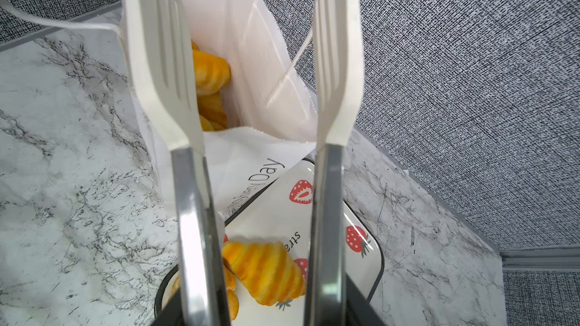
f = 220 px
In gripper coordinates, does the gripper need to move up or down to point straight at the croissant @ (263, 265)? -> Down
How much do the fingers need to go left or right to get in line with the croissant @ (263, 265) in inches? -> Left 0.7 inches
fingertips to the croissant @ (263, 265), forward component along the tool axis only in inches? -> 5.8 inches
